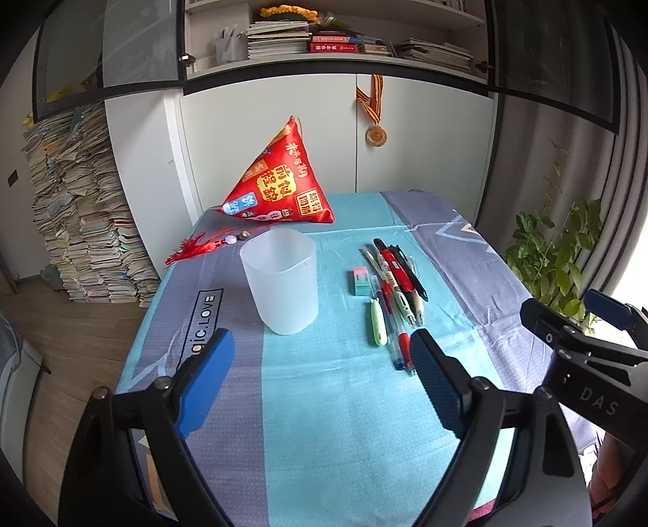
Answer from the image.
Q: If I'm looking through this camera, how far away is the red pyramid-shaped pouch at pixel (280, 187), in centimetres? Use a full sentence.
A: Measured from the camera, the red pyramid-shaped pouch at pixel (280, 187) is 39.7cm away.
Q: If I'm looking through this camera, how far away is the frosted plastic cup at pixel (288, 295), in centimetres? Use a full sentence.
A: Measured from the camera, the frosted plastic cup at pixel (288, 295) is 23.4cm away.
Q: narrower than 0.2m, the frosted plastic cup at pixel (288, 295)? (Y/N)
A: Y
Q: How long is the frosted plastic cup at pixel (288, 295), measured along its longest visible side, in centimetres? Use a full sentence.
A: The true length of the frosted plastic cup at pixel (288, 295), not its pixel size, is 11.4cm.
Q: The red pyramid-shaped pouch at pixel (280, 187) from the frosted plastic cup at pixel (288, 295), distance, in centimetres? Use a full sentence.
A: Between the red pyramid-shaped pouch at pixel (280, 187) and the frosted plastic cup at pixel (288, 295), the distance is 23.0cm.
